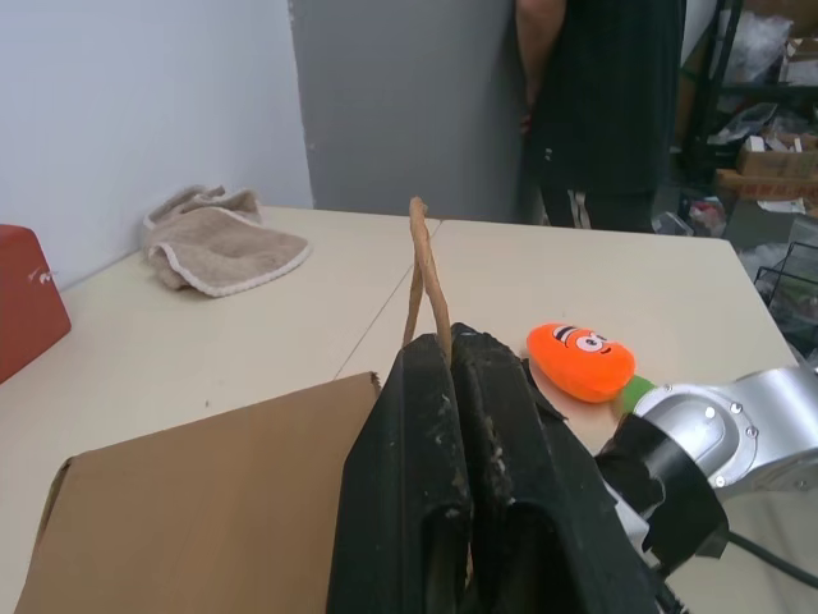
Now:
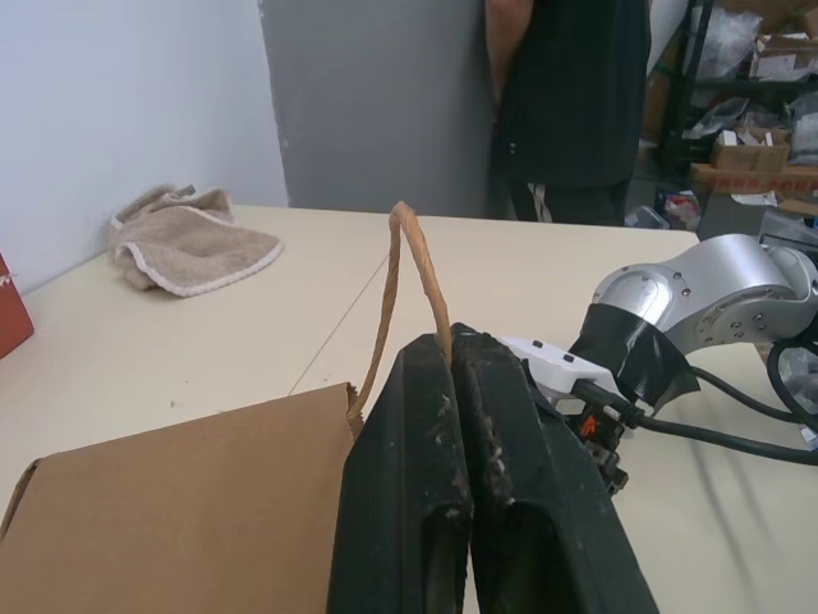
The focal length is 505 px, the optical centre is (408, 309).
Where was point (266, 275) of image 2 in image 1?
[295, 277]
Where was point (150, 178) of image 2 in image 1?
[181, 179]
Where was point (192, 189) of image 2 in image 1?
[222, 191]
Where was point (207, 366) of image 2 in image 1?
[240, 366]
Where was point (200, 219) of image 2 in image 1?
[230, 220]
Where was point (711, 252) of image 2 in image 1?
moved
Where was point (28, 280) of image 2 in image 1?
[66, 278]
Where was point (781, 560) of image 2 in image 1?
out of view
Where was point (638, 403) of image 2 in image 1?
moved
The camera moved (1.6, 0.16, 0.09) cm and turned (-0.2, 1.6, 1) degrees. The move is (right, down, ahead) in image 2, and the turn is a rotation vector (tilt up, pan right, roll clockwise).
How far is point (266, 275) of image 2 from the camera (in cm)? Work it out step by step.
In image 1: (295, 277)
Lens distortion: small
Without the rotation = (295, 277) rotated by (0.2, -1.6, -1) degrees = (280, 277)
Shift in x = 280 - 266 = 14 px
Pixels from centre = 280 - 408 = -128 px
Depth = (focal length · move right - pixels from centre · move ahead) / shift = (505 · 1.6 - (-128) · 0.09) / 14 = (808 - (-11.52)) / 14 = 819.52 / 14 = 58.5 cm
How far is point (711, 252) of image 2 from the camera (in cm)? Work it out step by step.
In image 1: it moved, so can't triangulate
Estimated depth ≈ 29.2 cm
